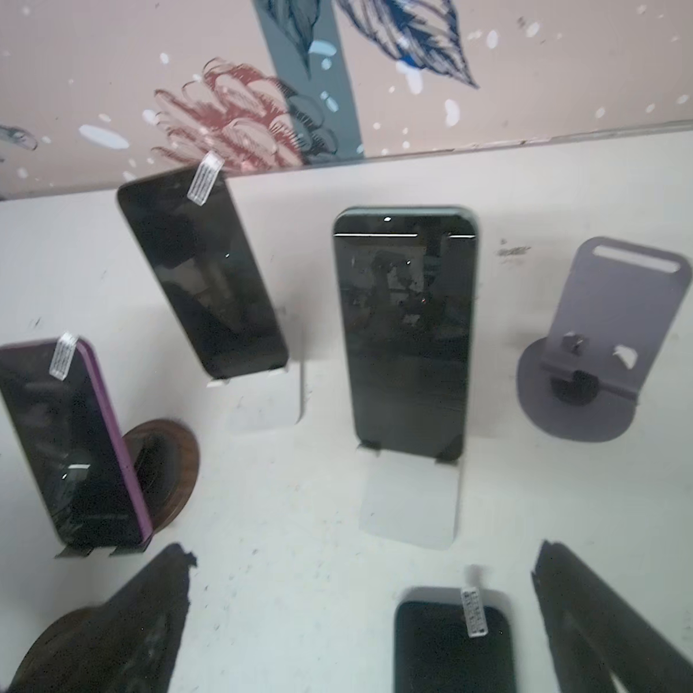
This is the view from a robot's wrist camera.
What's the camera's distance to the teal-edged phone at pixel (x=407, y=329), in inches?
8.2 inches
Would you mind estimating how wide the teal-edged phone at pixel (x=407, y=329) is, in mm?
70 millimeters
